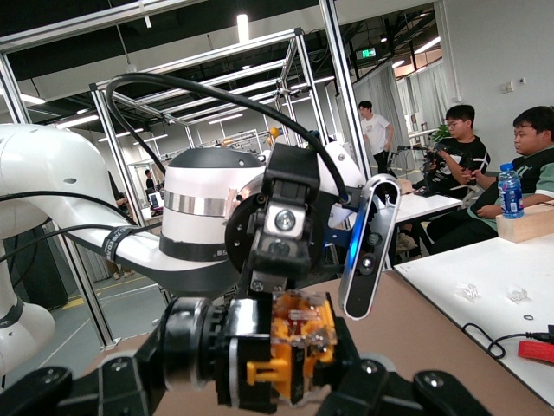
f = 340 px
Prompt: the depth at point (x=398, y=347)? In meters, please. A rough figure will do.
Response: 0.88m.

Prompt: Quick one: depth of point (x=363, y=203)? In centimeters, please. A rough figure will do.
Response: 24cm.

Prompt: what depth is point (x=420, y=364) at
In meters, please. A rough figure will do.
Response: 0.79m.

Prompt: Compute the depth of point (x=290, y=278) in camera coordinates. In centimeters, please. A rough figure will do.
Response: 16cm.

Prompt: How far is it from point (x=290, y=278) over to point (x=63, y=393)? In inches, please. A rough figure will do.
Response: 4in.

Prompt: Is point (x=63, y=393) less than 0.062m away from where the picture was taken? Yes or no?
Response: No.

